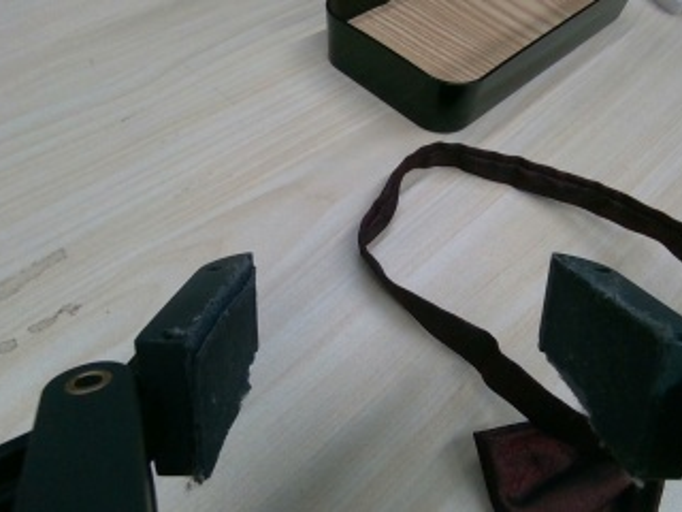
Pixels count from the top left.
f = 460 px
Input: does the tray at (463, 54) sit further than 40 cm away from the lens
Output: nope
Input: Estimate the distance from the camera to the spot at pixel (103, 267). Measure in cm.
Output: 18.6 cm
